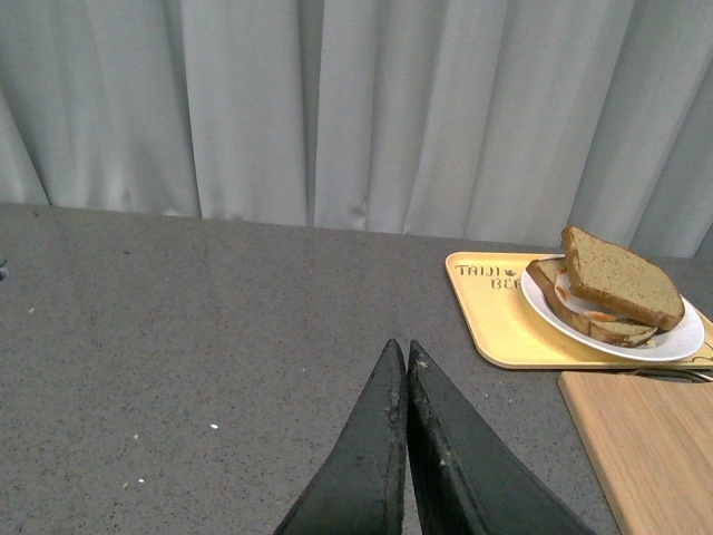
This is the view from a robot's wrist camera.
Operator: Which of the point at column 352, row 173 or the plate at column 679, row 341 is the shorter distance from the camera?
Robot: The plate at column 679, row 341
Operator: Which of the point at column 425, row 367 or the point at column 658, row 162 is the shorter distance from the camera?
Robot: The point at column 425, row 367
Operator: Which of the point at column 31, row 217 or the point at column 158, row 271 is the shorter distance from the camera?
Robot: The point at column 158, row 271
